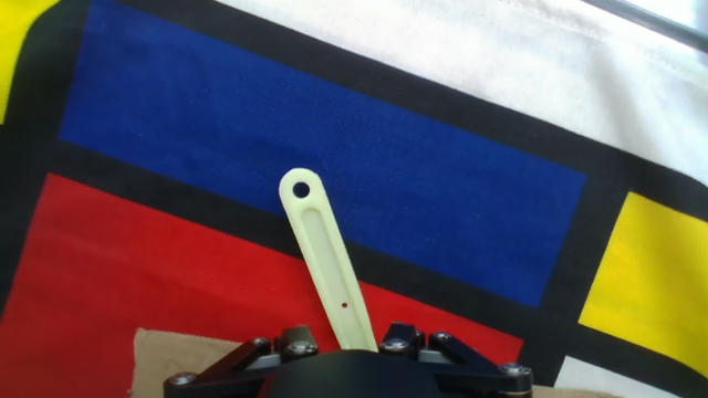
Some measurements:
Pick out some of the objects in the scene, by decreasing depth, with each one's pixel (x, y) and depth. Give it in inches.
brown cardboard piece: [159, 356], 11.5 in
pale yellow plastic handle: [311, 218], 10.9 in

